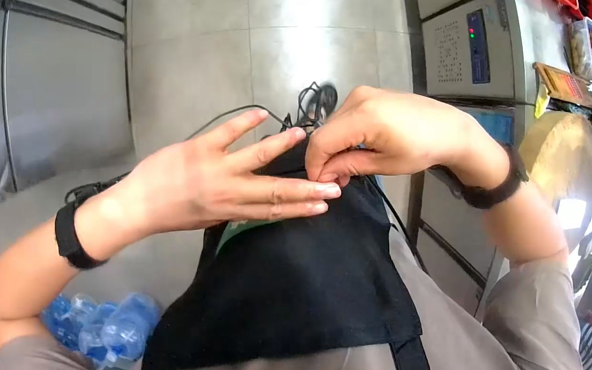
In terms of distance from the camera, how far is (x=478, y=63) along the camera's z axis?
0.797 m

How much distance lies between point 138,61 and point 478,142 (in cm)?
157.1

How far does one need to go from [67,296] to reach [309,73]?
2.293 metres

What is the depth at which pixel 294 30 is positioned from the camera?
1.284 meters

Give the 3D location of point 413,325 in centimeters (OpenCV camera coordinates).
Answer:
(8.8, 10.2, 18.4)

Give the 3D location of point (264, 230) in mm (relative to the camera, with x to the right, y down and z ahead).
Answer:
(-33, 48, 301)

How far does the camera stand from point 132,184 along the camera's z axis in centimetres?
19.8

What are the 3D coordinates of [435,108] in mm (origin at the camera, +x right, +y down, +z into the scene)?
(102, -56, 190)

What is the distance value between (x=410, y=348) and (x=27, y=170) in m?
0.938

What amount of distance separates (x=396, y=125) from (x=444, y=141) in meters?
0.044

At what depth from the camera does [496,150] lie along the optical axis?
20.4cm

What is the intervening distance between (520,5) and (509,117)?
354 millimetres

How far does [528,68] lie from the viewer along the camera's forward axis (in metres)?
0.563

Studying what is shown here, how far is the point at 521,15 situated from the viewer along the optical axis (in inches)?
20.80

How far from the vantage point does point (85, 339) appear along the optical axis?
127.0cm

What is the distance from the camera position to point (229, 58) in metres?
1.316

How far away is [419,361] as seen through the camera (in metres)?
0.158
